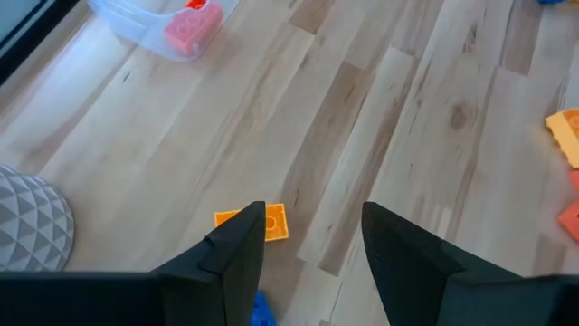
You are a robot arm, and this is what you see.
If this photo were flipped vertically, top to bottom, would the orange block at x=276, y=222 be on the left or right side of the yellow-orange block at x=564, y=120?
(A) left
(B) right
A
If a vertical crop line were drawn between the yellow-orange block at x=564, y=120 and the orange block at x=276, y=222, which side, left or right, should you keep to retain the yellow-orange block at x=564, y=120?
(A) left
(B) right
B
